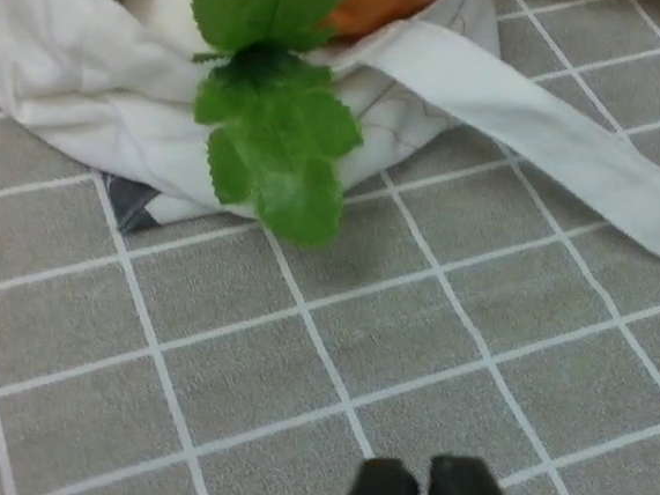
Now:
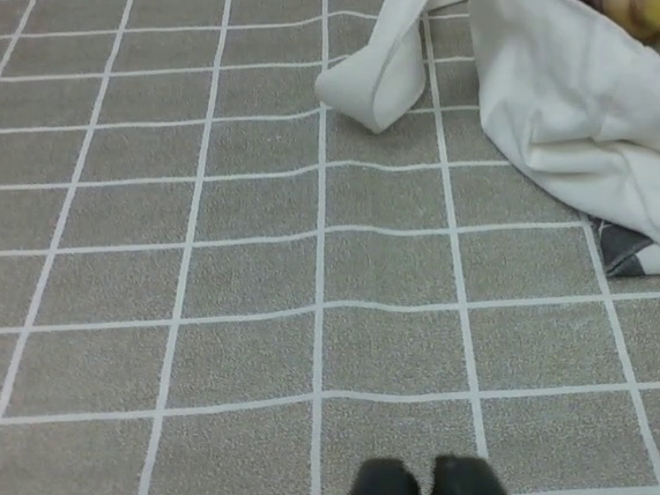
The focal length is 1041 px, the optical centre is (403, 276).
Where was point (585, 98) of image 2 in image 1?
[56, 52]
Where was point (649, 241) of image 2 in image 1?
[154, 191]
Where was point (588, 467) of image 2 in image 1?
[113, 447]
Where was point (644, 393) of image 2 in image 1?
[166, 355]
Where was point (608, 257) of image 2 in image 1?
[120, 212]
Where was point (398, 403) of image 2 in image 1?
out of view
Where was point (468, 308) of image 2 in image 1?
out of view
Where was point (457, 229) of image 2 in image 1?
out of view
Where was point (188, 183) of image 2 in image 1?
out of view
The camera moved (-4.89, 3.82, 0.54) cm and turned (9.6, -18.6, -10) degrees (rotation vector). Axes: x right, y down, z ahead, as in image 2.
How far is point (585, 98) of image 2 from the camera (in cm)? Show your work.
Same point in image 1: (56, 52)
Lens distortion: small
Without the rotation = (56, 52) rotated by (-9.6, 18.6, 10) degrees = (435, 212)
Shift in x = 435 - 585 = -150 px
Pixels from centre = 435 - 403 = 32 px
Depth = (focal length × move right - pixels from centre × move ahead) / shift = (1041 × (-4.89) - 32 × 0.54) / (-150) = (-5090.49 - 17.28) / (-150) = -5107.77 / (-150) = 34.1 cm
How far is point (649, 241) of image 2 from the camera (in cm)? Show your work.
Same point in image 1: (154, 191)
Lens distortion: small
Without the rotation = (154, 191) rotated by (-9.6, 18.6, 10) degrees = (499, 355)
Shift in x = 499 - 649 = -150 px
Pixels from centre = 499 - 403 = 96 px
Depth = (focal length × move right - pixels from centre × move ahead) / shift = (1041 × (-4.89) - 96 × 0.54) / (-150) = (-5090.49 - 51.84) / (-150) = -5142.33 / (-150) = 34.3 cm
